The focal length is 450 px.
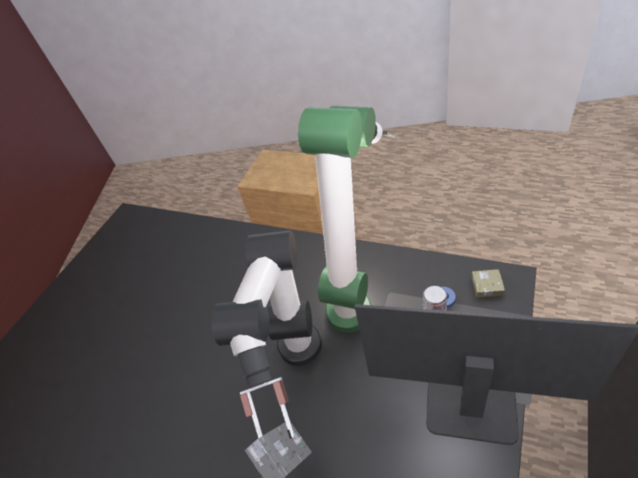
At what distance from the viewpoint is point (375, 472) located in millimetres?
1108

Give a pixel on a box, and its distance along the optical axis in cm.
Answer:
[487, 283], 138.3 cm

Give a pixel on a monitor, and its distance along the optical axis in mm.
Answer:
(482, 348), 941 mm

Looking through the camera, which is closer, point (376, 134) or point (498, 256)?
point (376, 134)

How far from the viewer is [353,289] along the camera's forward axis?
126.6 centimetres

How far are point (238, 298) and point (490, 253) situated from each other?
1849mm

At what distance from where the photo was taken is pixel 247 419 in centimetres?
125.7

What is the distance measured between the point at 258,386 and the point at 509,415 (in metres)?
0.633

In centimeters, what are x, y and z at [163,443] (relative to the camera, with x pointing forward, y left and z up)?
(125.3, 43.2, -56.9)

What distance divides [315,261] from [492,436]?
77.6 cm

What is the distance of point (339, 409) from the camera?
48.44 inches

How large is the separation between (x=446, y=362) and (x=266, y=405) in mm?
544

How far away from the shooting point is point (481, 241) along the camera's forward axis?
8.489 ft

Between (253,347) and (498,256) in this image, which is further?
(498,256)

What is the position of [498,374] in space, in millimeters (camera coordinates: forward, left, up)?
(1008, -403, -303)

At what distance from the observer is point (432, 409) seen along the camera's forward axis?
3.855 ft

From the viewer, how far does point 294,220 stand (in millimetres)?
2441

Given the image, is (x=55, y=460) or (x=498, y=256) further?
(x=498, y=256)

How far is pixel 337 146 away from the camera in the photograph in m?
1.011
